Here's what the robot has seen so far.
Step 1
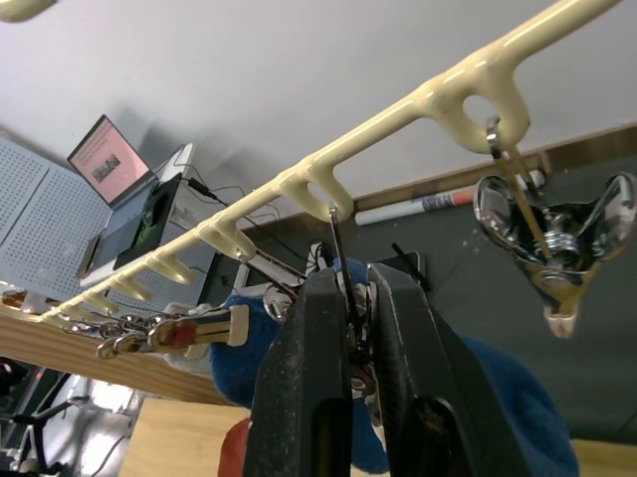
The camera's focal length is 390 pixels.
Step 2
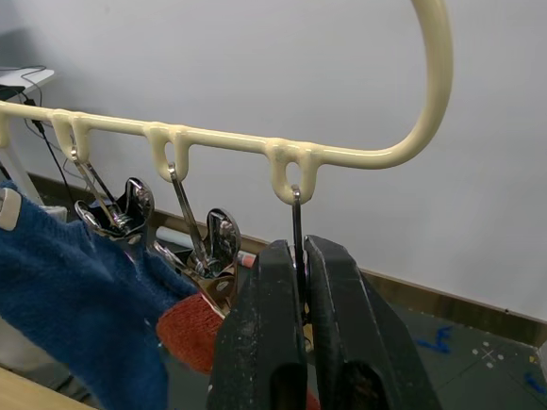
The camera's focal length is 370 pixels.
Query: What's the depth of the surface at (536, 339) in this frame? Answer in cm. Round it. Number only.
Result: 94
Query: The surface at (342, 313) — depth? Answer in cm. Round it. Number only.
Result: 7
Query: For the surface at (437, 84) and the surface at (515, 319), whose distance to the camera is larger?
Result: surface at (515, 319)
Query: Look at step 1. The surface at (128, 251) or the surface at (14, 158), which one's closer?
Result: surface at (128, 251)
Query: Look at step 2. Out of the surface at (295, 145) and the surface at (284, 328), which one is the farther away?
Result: surface at (295, 145)
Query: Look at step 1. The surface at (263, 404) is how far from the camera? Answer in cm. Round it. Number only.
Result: 6
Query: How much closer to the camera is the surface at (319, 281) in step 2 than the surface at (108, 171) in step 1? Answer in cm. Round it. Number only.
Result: 117
